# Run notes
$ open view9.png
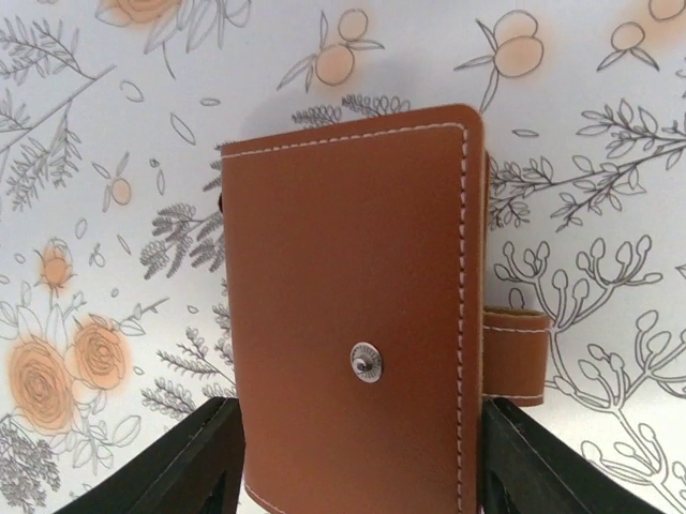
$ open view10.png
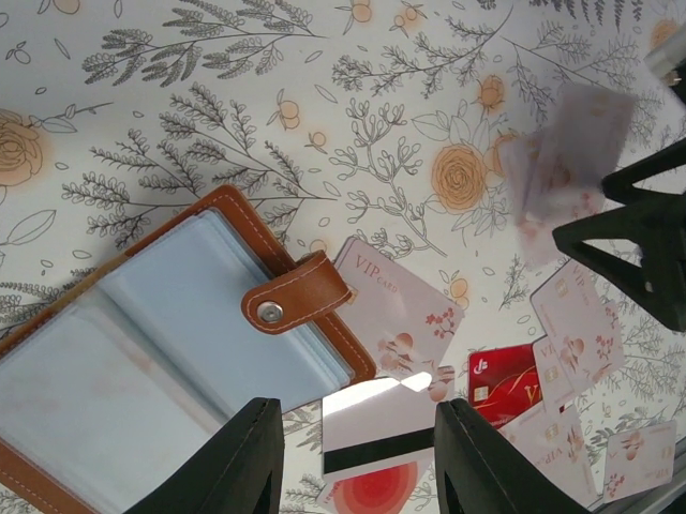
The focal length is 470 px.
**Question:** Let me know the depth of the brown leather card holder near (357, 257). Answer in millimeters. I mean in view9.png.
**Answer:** 95 mm.

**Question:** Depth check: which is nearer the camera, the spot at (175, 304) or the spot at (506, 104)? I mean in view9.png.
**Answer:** The spot at (506, 104).

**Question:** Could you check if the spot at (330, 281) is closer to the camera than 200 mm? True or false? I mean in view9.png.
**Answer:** True.

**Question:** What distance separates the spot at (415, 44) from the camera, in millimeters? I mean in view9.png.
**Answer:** 117 mm.

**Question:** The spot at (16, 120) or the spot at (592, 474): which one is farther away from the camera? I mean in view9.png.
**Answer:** The spot at (16, 120).

